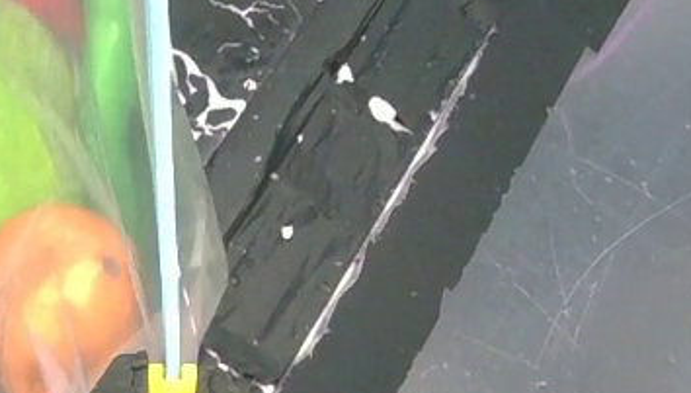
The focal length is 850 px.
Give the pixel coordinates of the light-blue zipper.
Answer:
(159, 90)

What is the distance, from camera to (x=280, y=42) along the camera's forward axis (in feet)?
1.55

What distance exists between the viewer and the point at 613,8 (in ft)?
1.86

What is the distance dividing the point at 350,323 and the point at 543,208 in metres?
0.14

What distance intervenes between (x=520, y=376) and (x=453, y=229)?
0.09 meters

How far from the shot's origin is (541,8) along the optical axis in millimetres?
546

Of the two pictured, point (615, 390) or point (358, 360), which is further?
point (615, 390)

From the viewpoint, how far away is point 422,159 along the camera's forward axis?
19.29 inches

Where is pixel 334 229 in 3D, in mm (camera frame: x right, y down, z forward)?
(-7, 18, 463)

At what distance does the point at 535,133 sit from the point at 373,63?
0.10 metres

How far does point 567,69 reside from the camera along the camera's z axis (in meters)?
0.54

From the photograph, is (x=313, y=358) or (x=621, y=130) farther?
(x=621, y=130)

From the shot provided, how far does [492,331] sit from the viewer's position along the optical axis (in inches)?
19.08

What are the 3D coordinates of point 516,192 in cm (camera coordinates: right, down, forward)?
(9.4, -0.1, 51.0)

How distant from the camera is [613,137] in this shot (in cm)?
54.6

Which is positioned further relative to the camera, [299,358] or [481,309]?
[481,309]

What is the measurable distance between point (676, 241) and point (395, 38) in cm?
20.9

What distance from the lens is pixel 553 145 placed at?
52.7 cm
